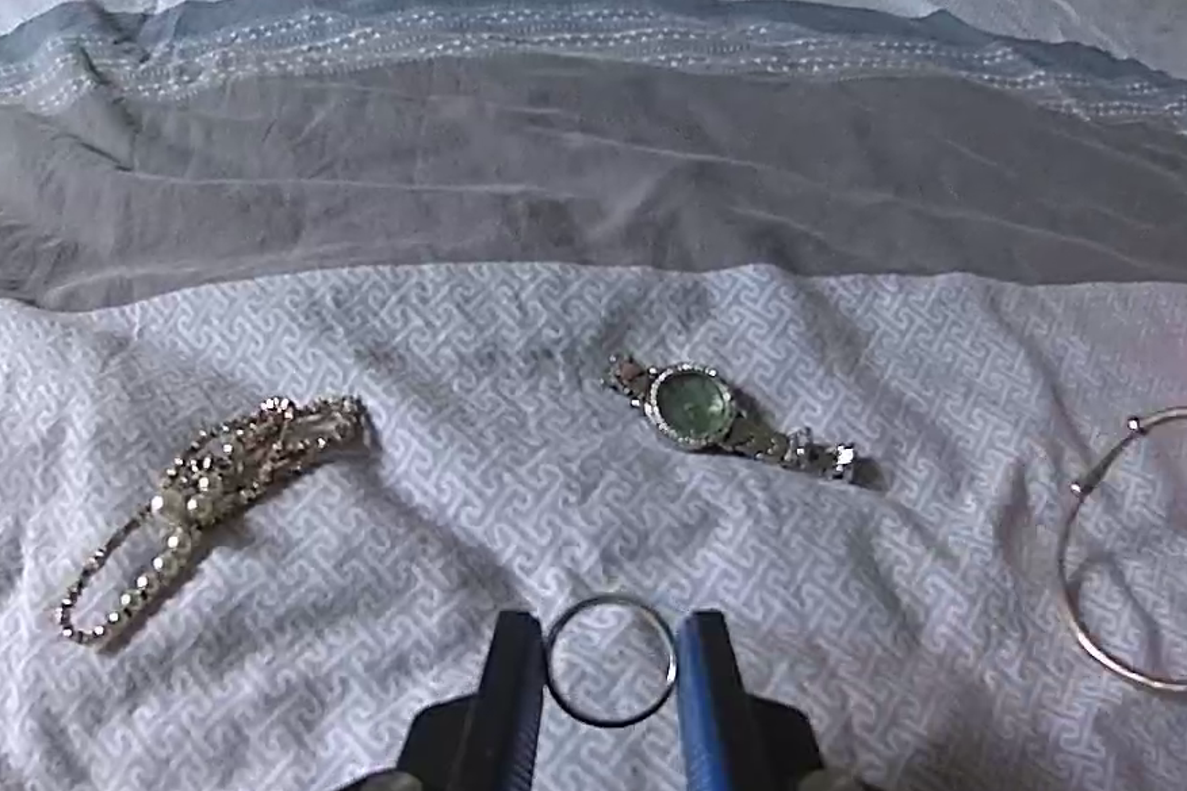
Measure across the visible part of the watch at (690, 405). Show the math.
Actual span ≈ 6.3 cm
Endpoints: (611, 363), (823, 477)
Apparent span = √((823 − 611)² + (477 − 363)²) = 241 px
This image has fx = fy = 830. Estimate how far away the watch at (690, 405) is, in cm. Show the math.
Depth = focal length × actual span ÷ apparent span = 830 × 6.3 ÷ 241 = 21.7 cm
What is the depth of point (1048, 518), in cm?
20.6
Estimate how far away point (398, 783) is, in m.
0.077
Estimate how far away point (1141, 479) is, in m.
0.216
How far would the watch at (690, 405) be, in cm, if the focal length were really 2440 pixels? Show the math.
Depth = focal length × actual span ÷ apparent span = 2440 × 6.3 ÷ 241 = 63.8 cm
